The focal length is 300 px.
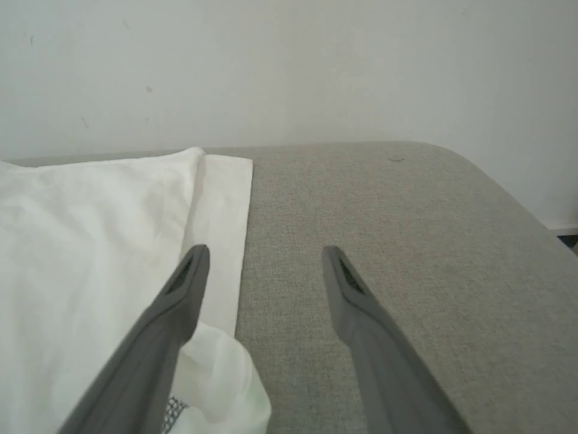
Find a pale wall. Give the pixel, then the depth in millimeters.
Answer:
(268, 73), 449 millimeters

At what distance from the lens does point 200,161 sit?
0.306 metres

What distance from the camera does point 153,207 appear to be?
231 mm

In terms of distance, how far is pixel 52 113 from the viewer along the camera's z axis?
0.452m

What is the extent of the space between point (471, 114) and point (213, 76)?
0.437 m

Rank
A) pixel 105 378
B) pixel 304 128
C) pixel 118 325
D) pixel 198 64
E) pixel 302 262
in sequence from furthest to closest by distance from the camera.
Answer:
pixel 304 128, pixel 198 64, pixel 302 262, pixel 118 325, pixel 105 378

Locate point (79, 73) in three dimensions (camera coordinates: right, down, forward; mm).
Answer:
(-318, -219, 419)

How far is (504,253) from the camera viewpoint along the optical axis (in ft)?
0.802

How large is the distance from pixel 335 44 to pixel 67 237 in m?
0.420

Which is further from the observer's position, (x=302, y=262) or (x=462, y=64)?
(x=462, y=64)

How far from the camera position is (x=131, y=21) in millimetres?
386

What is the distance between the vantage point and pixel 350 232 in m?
0.245

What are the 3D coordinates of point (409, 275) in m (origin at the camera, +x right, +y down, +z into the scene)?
(0.084, 0.041, 0.216)

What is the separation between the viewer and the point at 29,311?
0.548 ft

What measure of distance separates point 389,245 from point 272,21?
0.354m

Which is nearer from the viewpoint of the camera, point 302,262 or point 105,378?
point 105,378

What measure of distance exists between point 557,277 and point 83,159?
1.643 ft

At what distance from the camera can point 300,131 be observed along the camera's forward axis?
51.2 cm
